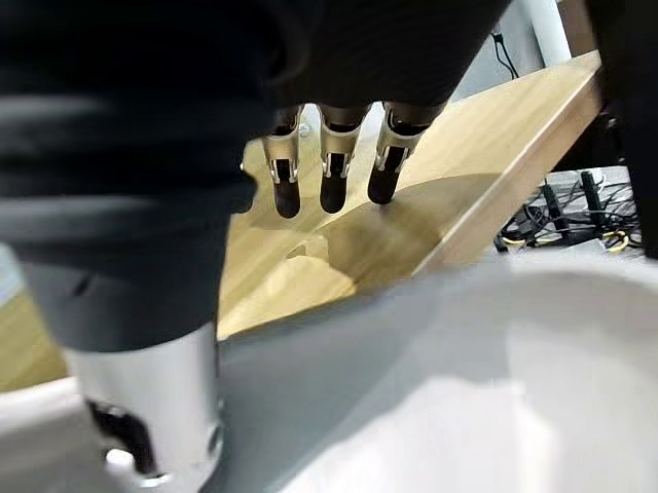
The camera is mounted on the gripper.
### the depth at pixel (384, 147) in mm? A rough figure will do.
Looks like 133 millimeters.

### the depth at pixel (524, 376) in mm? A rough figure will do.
Looks like 98 millimeters.

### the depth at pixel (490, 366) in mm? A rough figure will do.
Looks like 101 millimeters.

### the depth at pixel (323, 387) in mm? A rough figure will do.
Looks like 100 millimeters.

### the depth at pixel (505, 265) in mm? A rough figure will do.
Looks like 96 millimeters.

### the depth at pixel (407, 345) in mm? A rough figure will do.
Looks like 105 millimeters.

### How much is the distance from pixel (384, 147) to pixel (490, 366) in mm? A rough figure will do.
The distance is about 90 millimeters.

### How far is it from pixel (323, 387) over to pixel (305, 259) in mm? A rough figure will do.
Estimated: 79 millimeters.

